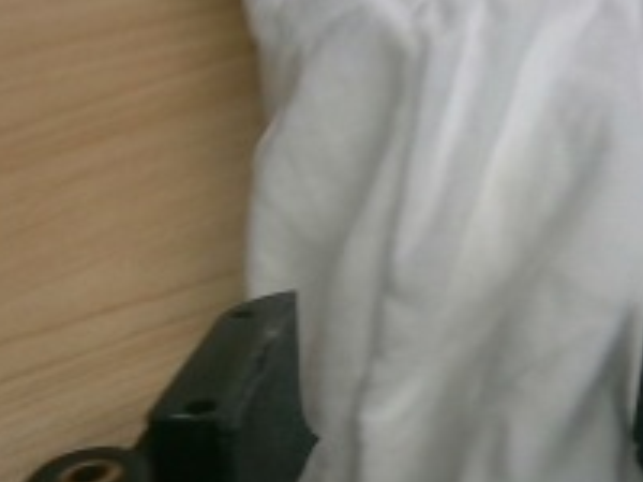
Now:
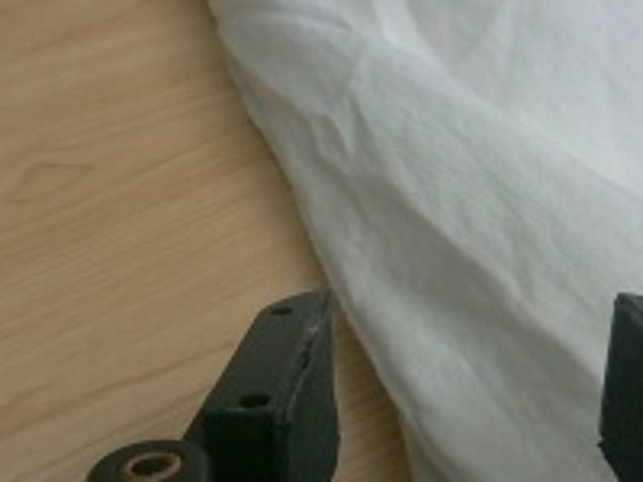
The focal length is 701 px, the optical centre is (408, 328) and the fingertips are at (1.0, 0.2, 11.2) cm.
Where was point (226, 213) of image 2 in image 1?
[70, 188]
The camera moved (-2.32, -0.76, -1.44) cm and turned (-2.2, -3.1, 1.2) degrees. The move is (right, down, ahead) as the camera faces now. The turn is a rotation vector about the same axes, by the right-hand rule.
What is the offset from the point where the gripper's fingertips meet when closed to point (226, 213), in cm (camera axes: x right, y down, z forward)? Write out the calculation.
Same point in image 1: (70, 188)
Lens distortion: small
With the camera's turn undone = (70, 188) rotated by (2.2, 3.1, -1.2) degrees = (110, 170)
Disparity in x = 110 - 226 = -116 px
Pixels from centre = 110 - 408 = -298 px
Depth = (focal length · move right - pixels from centre · move ahead) / disparity = (701 · (-2.32) - (-298) · (-1.44)) / (-116) = (-1626.32 - 429.12) / (-116) = -2055.44 / (-116) = 17.7 cm
Right of the camera = (x - centre x) · depth / focal length = (226 - 408) · 17.7 / 701 = -4.6 cm
Down from the camera = (y - centre y) · depth / focal length = (213 - 328) · 17.7 / 701 = -2.9 cm
Offset = (right, down, depth) - fingertips = (-4.6, -2.9, 17.7) - (1.0, 0.2, 11.2) = (-5.6, -3.1, 6.5) cm
Between the fingers? no
